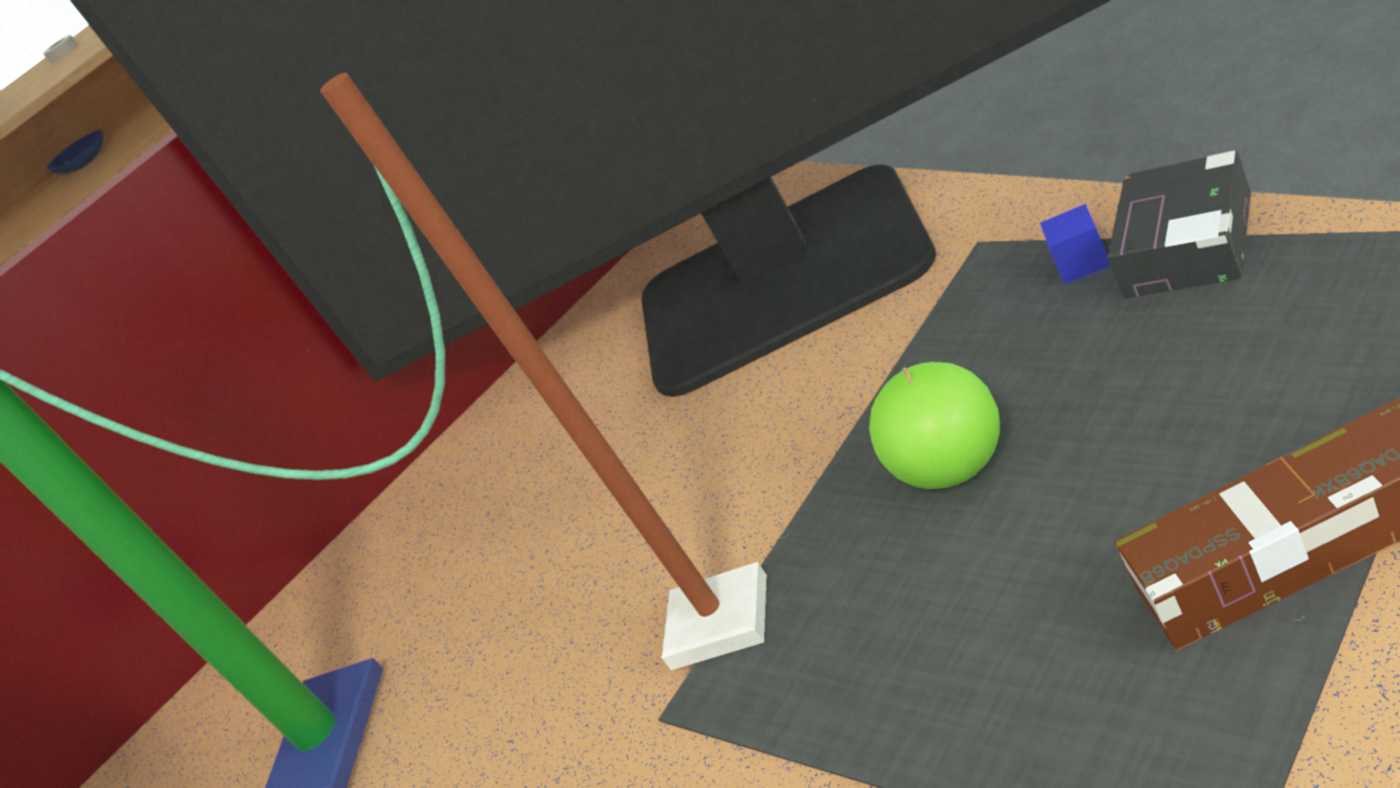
From the viewpoint of this photo, the cube located at x=1075, y=244 is 88.1 cm away.
The distance separating the box located at x=1181, y=226 and the cube located at x=1075, y=244 is roughly 7.0 cm.
From where the picture was taken, the box located at x=1181, y=226 is about 83.0 cm away.
